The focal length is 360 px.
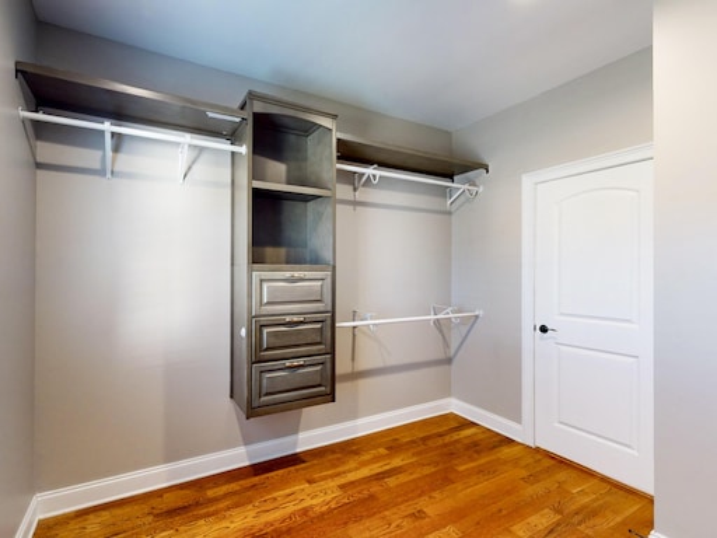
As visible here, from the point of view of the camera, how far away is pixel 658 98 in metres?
1.75

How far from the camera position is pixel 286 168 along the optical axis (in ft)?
8.20

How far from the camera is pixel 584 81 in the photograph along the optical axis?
8.43ft

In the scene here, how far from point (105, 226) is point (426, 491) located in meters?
2.42

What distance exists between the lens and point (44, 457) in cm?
181

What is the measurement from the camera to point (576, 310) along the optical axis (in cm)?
266

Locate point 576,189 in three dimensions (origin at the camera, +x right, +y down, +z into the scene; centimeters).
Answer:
(152, -56, 265)

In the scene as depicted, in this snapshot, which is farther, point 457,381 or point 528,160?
point 457,381

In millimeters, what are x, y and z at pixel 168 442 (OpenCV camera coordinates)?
(-1159, 1053, 2141)

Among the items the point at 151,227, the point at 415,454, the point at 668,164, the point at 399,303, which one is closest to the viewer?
the point at 668,164

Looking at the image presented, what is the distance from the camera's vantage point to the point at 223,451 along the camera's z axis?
2315 millimetres

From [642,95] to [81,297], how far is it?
11.3ft

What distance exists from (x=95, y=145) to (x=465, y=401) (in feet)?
11.1

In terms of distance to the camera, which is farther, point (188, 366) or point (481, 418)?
point (481, 418)

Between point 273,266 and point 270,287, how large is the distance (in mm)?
121

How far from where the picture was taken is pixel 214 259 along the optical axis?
2.28 m

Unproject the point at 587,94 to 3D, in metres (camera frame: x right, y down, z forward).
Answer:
(1.54, -1.18, 2.56)

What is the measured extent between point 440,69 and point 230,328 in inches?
86.4

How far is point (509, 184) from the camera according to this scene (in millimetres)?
3016

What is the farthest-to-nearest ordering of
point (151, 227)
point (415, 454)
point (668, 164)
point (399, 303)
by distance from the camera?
1. point (399, 303)
2. point (415, 454)
3. point (151, 227)
4. point (668, 164)

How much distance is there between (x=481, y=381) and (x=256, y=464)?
194 centimetres

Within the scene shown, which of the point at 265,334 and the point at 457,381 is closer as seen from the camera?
the point at 265,334

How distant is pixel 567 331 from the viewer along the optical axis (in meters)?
2.69
